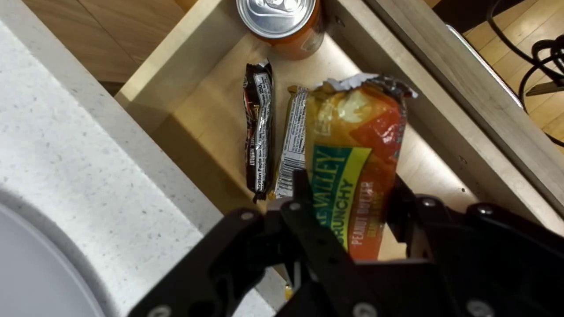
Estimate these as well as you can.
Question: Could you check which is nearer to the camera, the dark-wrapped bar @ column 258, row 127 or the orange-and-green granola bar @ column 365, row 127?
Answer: The orange-and-green granola bar.

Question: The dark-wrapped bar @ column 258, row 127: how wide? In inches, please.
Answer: 1.0in.

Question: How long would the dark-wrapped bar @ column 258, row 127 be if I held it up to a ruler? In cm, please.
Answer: 13.1cm.

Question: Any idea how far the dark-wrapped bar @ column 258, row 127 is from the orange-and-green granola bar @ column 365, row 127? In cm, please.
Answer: 18.4cm.

